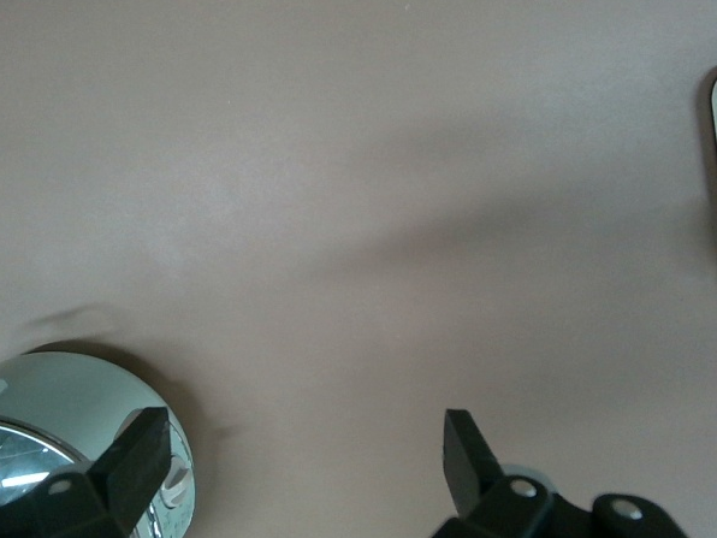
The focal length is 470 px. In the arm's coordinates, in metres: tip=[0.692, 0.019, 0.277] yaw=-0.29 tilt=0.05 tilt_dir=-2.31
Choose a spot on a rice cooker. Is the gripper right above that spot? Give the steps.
Rice cooker: pixel (41, 412)
Where the gripper would land: (331, 284)
Offset right in the image ≈ -0.212 m
Offset up in the image ≈ -0.070 m
Image right, in the arm's axes = (cos(yaw), sin(yaw)) = (cos(-0.29), sin(-0.29)) = (0.958, -0.286)
Image up, in the arm's axes = (-sin(yaw), cos(yaw)) = (0.286, 0.958)
Move = offset right × image right + offset up × image up = -0.212 × (0.958, -0.286) + (-0.070) × (0.286, 0.958) = (-0.223, -0.006) m
Goal = tip + move = (0.692, 0.019) + (-0.223, -0.006) = (0.469, 0.013) m
Length of the move = √((-0.223)² + (-0.006)²) = 0.223 m
Lined up (within 0.02 m)? 0.223 ≥ 0.02, so no
